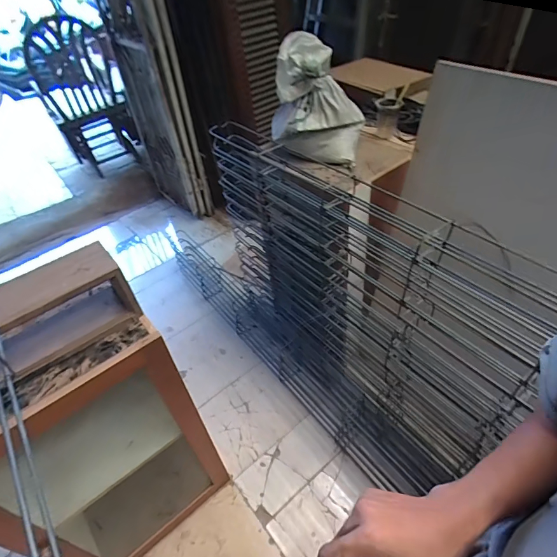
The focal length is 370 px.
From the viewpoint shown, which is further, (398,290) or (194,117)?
(194,117)

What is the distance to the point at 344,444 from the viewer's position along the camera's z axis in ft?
4.835

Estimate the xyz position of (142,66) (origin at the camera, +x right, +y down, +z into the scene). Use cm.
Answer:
(-82.3, -128.6, 224.4)

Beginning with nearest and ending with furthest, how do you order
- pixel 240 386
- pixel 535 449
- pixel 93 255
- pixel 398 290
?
pixel 535 449
pixel 93 255
pixel 398 290
pixel 240 386

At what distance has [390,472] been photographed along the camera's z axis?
4.468ft

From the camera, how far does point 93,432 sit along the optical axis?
3.348ft

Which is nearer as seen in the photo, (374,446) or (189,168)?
(374,446)

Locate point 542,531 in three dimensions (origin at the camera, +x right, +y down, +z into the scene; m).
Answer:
(0.220, 0.211, 0.308)

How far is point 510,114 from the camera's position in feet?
2.856

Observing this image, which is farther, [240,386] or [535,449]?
[240,386]

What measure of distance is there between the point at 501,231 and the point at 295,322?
83.0 centimetres

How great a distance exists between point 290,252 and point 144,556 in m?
1.171

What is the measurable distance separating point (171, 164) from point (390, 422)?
7.343ft

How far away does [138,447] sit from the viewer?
108.9cm

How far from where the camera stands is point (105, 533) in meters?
1.331

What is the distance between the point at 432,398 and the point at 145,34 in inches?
93.02

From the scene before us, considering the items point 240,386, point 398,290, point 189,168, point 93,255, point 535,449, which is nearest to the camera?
point 535,449

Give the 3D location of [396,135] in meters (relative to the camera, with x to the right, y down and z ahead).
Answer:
(0.456, -0.552, 1.432)

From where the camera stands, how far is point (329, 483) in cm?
141.7

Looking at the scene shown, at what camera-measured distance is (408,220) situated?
2.985ft

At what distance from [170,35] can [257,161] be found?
4.172ft

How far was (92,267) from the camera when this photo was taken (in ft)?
2.534

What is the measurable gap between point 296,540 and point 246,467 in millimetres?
312
